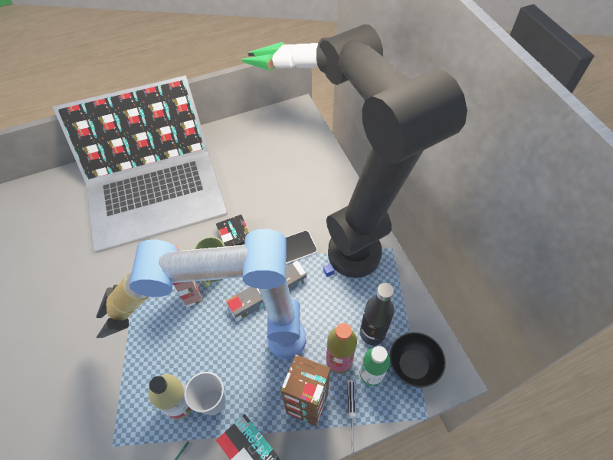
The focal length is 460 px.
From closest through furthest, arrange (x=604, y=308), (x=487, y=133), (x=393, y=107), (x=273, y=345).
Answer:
(x=393, y=107)
(x=604, y=308)
(x=487, y=133)
(x=273, y=345)

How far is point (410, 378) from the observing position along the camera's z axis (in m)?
0.996

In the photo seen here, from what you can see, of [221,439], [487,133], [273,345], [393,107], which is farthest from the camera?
[273,345]

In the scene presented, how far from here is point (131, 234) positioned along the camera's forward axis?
120.0 cm

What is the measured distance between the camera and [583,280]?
0.752 meters

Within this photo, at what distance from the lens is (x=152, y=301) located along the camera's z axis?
1.109 meters

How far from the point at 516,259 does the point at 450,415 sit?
2.795 feet

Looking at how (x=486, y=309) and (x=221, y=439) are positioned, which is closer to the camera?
(x=221, y=439)

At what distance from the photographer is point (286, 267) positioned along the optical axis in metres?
1.109

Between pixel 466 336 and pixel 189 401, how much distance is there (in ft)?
2.414

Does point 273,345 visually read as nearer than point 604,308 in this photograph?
No

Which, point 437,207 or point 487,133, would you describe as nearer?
point 487,133

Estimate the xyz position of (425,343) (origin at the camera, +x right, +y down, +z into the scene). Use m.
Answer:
(0.265, 0.251, 1.020)

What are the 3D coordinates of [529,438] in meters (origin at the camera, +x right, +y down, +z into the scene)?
(0.782, 0.728, 1.604)

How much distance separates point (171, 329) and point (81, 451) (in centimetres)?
29.5

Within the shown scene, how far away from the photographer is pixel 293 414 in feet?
3.085

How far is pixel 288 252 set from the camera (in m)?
1.167

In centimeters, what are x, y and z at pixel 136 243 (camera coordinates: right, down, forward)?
(-44.6, 3.5, 119.9)

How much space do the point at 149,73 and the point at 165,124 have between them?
1.612 metres

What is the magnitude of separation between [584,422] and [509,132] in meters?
1.346

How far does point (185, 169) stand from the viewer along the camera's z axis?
51.78 inches

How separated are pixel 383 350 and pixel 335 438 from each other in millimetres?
218

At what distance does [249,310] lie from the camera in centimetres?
107.2
